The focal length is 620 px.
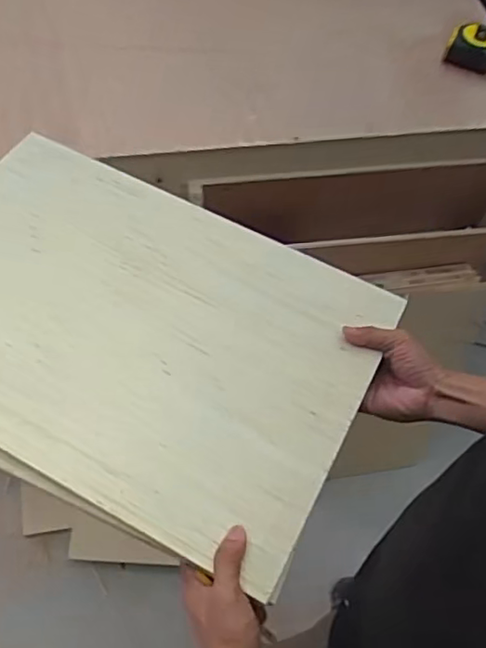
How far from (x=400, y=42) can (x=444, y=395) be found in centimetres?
85.7

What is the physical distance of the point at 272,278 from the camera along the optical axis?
728 millimetres

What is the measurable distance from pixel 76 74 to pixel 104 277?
511 mm

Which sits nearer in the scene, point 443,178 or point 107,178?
point 107,178

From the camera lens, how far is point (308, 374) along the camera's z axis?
2.192 feet

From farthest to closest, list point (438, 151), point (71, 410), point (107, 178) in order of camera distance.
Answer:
point (438, 151)
point (107, 178)
point (71, 410)

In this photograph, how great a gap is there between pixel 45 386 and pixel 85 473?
4.03 inches

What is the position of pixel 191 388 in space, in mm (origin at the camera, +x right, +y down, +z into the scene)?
(-54, 68, 643)

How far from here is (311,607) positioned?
1.371 meters

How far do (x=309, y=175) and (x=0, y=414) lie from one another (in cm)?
60.6

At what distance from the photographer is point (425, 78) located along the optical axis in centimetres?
105.9

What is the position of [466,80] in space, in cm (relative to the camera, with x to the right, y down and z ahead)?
(36.0, -39.3, 103.9)

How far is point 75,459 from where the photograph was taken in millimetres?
580

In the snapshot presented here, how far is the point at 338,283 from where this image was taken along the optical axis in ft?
2.426

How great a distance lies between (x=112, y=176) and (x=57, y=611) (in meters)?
1.010

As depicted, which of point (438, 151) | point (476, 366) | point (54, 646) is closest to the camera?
point (438, 151)

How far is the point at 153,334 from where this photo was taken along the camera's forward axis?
0.669 meters

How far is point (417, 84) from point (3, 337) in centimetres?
79.1

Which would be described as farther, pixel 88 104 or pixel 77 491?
pixel 88 104

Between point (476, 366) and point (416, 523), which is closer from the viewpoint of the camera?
point (416, 523)

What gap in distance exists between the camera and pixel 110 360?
2.105 feet

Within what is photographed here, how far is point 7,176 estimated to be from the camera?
0.766m

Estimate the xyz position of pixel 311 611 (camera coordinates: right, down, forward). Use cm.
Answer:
(15.2, 63.8, 136.5)
